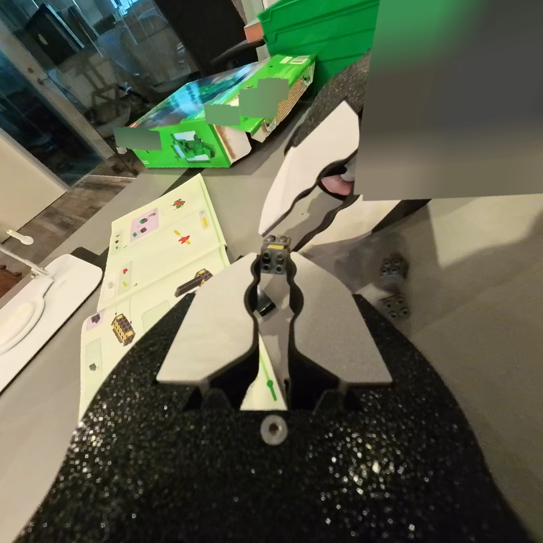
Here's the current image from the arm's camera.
[INFO] more distant of pixel (73, 191) / pixel (273, 63): pixel (73, 191)
[INFO] pixel (96, 349) distance to camera: 0.22 m
[INFO] pixel (29, 195) distance to camera: 2.66 m
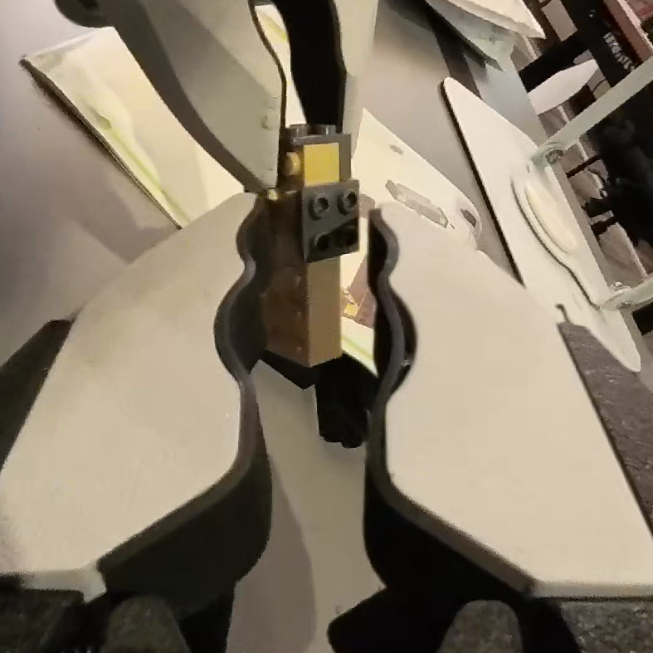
[INFO] more distant of pixel (30, 476) / pixel (270, 631): pixel (270, 631)
[INFO] pixel (2, 216) distance to camera: 0.17 m
[INFO] pixel (410, 575) distance to camera: 0.08 m
